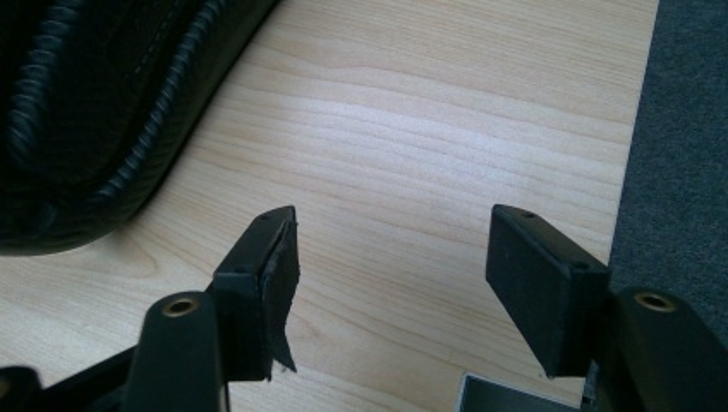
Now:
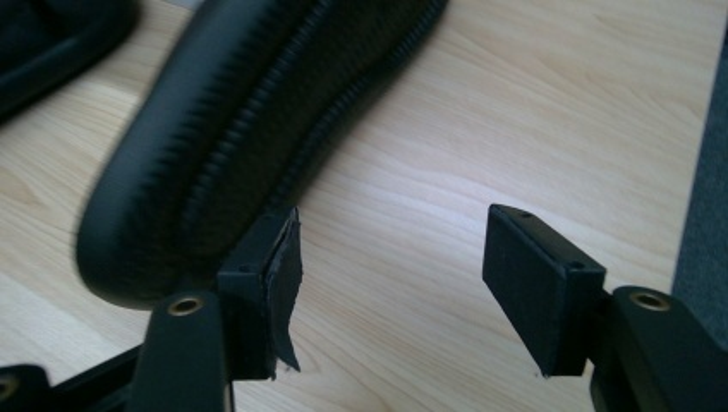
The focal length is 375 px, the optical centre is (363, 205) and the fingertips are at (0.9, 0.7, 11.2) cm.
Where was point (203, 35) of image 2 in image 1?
out of view
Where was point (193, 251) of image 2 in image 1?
[50, 180]
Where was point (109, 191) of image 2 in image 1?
out of view
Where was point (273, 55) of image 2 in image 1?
out of view
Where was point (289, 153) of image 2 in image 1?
[152, 68]
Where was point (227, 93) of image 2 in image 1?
out of view
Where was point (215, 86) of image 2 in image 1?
out of view
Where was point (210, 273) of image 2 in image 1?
[87, 206]
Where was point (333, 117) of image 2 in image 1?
[203, 34]
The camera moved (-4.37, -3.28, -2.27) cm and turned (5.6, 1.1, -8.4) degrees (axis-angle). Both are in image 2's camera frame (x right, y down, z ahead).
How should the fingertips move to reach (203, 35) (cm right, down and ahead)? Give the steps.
In image 1: out of view, so can't triangulate
Depth by eye ≈ 13.7 cm
Right of the camera = (x − centre x) × depth / focal length = (203 − 363) × 13.7 / 375 = -5.8 cm
Down from the camera = (y − centre y) × depth / focal length = (35 − 205) × 13.7 / 375 = -6.2 cm
From the fingertips = (right, down, depth) − fingertips = (-5.8, -6.2, 13.7) − (0.9, 0.7, 11.2) = (-6.7, -6.9, 2.5) cm
Would the fingertips close on that exact spot? no
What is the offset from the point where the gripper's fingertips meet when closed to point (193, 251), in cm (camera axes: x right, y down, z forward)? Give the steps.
In image 1: (50, 180)
Lens distortion: small
With the camera's turn undone = (50, 180) rotated by (-5.6, -1.1, 8.4) degrees = (45, 170)
Disparity in x = 45 − 193 = -148 px
Pixels from centre = 45 − 363 = -318 px
Depth = (focal length × move right − pixels from centre × move ahead) / disparity = (375 × (-4.37) − (-318) × (-2.27)) / (-148) = (-1638.75 − 721.86) / (-148) = -2360.61 / (-148) = 16.0 cm
Right of the camera = (x − centre x) × depth / focal length = (193 − 363) × 16.0 / 375 = -7.3 cm
Down from the camera = (y − centre y) × depth / focal length = (251 − 205) × 16.0 / 375 = 2.0 cm
From the fingertips = (right, down, depth) − fingertips = (-7.3, 2.0, 16.0) − (0.9, 0.7, 11.2) = (-8.2, 1.3, 4.8) cm
Would the fingertips close on that exact spot? no
